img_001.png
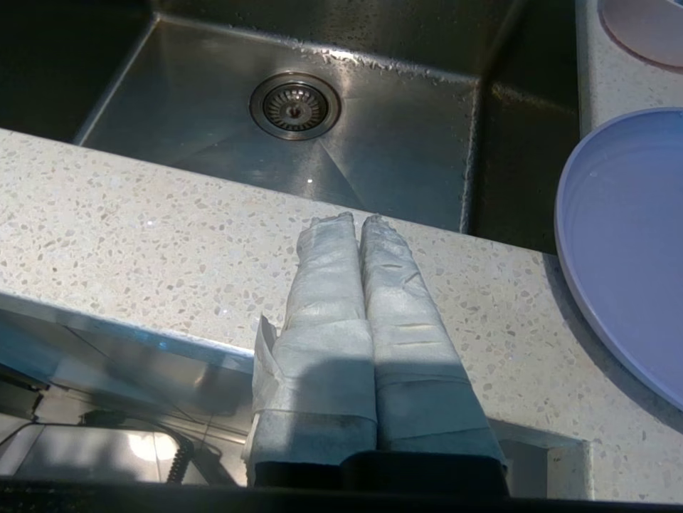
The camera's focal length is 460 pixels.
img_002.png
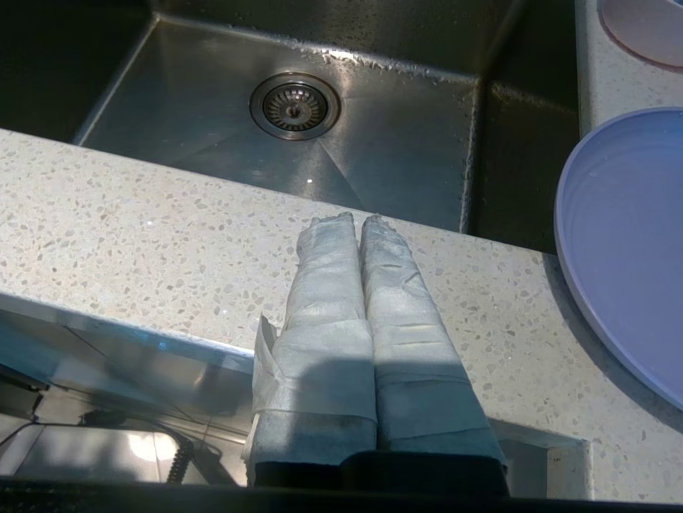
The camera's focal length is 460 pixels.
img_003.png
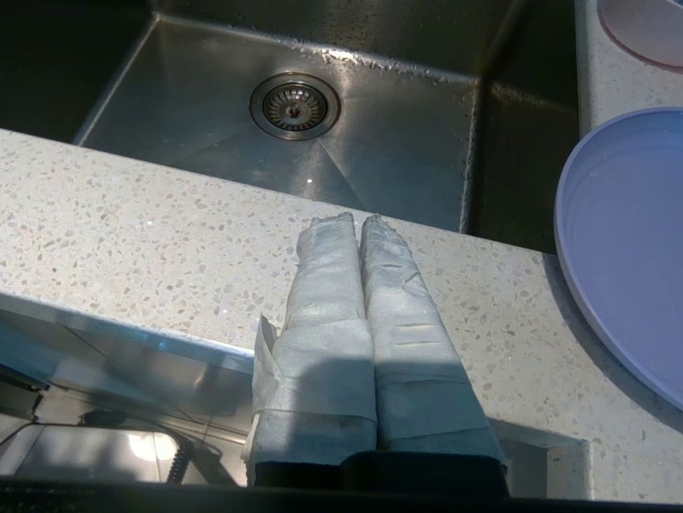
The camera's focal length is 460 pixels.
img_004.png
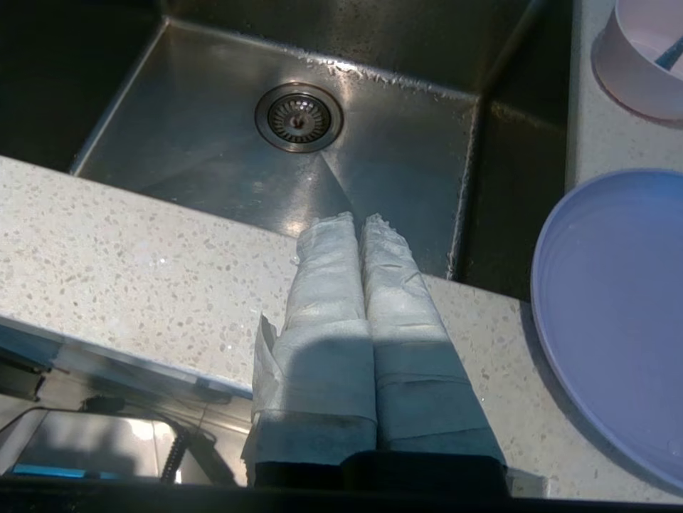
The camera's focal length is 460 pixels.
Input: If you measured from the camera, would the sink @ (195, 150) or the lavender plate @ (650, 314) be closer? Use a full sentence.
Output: Of the sink @ (195, 150) and the lavender plate @ (650, 314), the lower depth value goes to the lavender plate.
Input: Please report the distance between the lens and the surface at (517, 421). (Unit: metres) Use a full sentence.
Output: From the viewpoint of this photo, the surface at (517, 421) is 0.262m away.
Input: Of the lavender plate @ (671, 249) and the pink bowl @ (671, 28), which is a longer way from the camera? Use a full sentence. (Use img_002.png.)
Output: Comparing the lavender plate @ (671, 249) with the pink bowl @ (671, 28), the object at greater depth is the pink bowl.
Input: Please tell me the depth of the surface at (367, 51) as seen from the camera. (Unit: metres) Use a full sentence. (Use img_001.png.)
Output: The surface at (367, 51) appears at a camera distance of 0.656m.
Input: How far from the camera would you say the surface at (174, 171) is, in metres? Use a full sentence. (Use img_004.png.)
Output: Relative to the camera, the surface at (174, 171) sits at a depth of 0.582m.
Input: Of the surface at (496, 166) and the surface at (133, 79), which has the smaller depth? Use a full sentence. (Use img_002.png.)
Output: Between the surface at (496, 166) and the surface at (133, 79), the lens is nearest to the surface at (496, 166).
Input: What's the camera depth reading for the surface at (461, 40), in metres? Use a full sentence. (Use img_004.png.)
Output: The surface at (461, 40) lies at roughly 0.593m from the camera.
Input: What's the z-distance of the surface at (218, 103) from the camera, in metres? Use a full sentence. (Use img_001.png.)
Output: The image puts the surface at (218, 103) at a depth of 0.614m.
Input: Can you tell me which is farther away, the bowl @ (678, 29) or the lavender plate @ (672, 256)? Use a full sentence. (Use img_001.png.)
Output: Of the bowl @ (678, 29) and the lavender plate @ (672, 256), the one sitting further away is the bowl.
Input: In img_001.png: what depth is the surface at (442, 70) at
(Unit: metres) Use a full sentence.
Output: The image puts the surface at (442, 70) at a depth of 0.648m.
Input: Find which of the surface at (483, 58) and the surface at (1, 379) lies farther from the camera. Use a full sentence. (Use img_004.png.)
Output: Between the surface at (483, 58) and the surface at (1, 379), the greater distance from the camera belongs to the surface at (1, 379).
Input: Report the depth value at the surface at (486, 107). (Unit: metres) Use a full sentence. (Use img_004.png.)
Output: By my estimate, the surface at (486, 107) is 0.643m from the camera.
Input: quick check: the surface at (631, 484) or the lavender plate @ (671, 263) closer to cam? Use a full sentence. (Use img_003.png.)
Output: Comparing how far the surface at (631, 484) and the lavender plate @ (671, 263) are from the camera, the nearer is the surface at (631, 484).
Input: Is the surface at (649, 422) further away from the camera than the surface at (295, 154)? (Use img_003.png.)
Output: no
